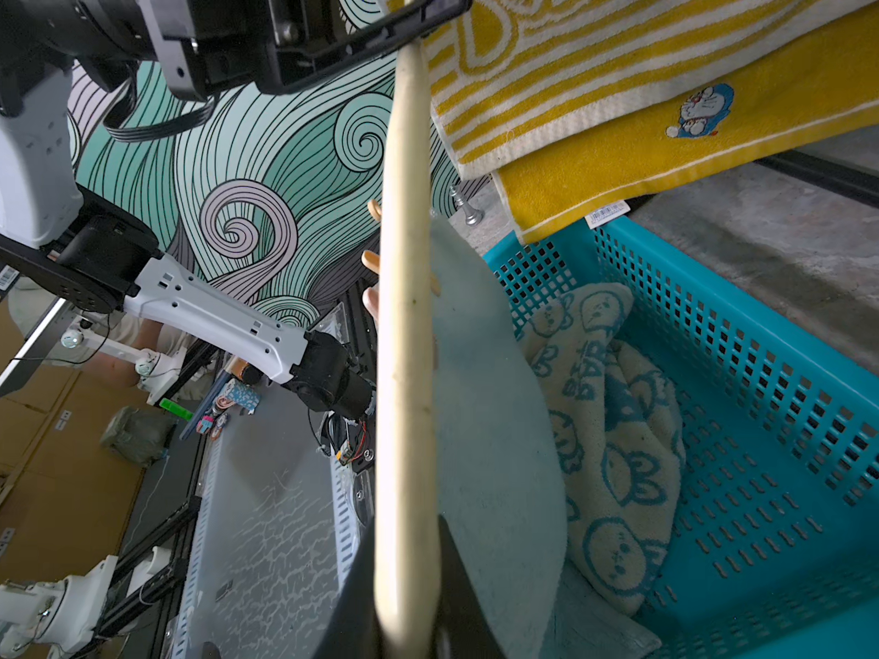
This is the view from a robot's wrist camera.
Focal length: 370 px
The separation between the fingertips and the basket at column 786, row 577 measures 308 millimeters.
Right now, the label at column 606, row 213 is 347 millimeters from the gripper tips.
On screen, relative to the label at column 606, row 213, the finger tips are lower.
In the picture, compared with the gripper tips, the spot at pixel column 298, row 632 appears lower.
